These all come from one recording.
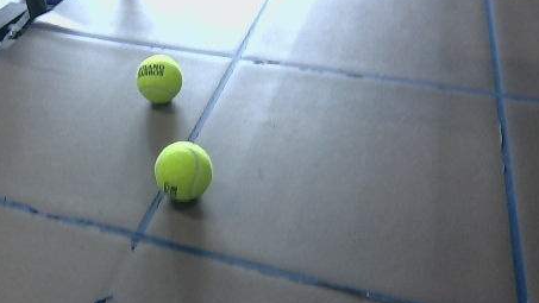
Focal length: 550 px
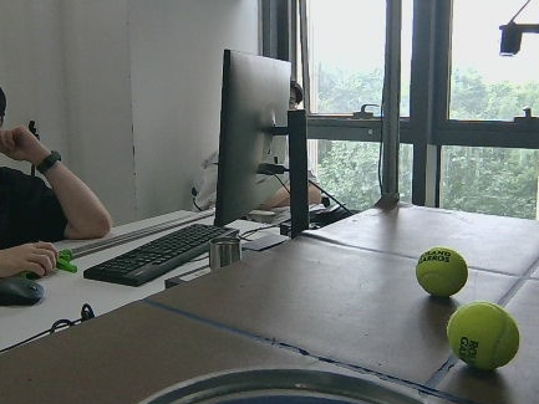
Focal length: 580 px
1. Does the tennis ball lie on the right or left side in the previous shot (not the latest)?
Left
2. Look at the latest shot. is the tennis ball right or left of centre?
Right
